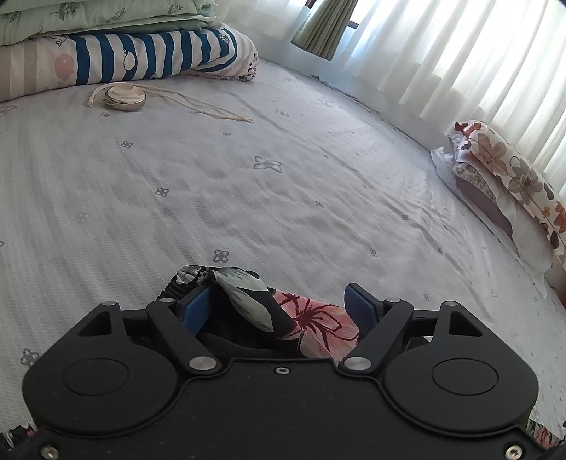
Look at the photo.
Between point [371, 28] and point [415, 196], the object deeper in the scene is point [371, 28].
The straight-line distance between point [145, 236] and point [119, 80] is 37.1 centimetres.
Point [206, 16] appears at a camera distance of 45.1 centimetres.
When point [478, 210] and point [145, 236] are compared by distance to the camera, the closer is point [145, 236].
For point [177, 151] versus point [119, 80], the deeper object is point [119, 80].
